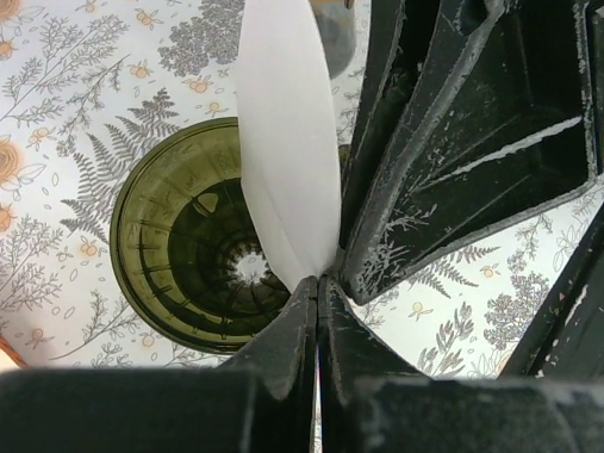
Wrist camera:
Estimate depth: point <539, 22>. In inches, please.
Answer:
4.6
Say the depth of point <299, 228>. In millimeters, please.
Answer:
157
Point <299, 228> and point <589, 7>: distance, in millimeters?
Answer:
101
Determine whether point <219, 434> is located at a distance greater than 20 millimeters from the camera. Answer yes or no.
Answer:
Yes.
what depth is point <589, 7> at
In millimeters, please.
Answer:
109
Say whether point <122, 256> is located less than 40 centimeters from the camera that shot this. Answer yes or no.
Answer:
Yes.
